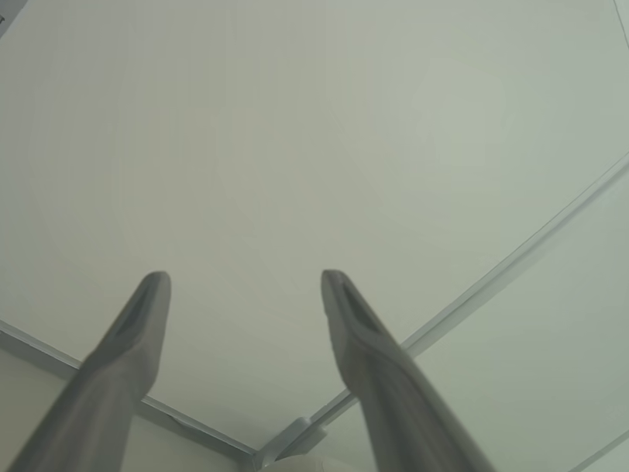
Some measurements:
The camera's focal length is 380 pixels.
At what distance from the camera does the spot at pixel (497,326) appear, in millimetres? Around 978 millimetres.
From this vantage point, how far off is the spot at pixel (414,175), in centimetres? Estimated at 74 centimetres.
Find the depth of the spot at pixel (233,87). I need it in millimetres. I'd say 575 millimetres.
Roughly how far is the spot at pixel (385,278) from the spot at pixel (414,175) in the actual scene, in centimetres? Close to 23 centimetres.
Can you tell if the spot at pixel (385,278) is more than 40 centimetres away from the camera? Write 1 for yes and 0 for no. 1
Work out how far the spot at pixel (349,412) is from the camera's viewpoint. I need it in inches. Somewhere near 40 inches.
